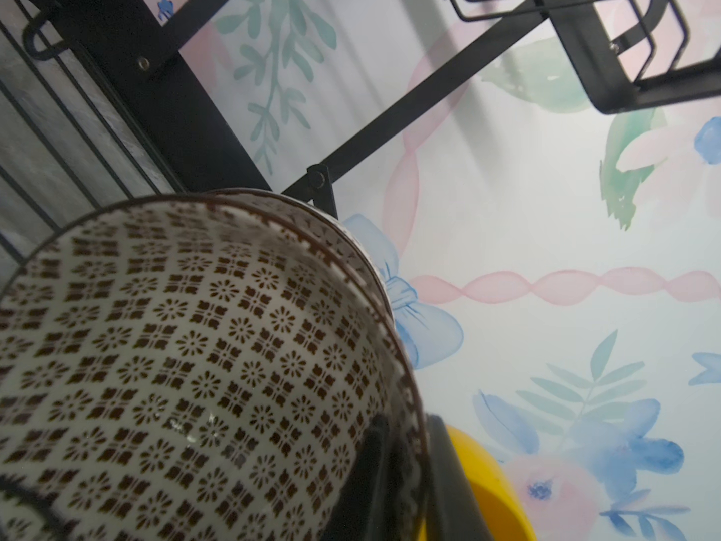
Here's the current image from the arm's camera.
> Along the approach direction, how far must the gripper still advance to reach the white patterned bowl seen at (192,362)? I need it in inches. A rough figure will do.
Moving straight along its axis, the tool tip reaches the level of the white patterned bowl seen at (192,362) after 1 inch.
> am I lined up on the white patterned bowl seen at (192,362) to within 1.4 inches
nope
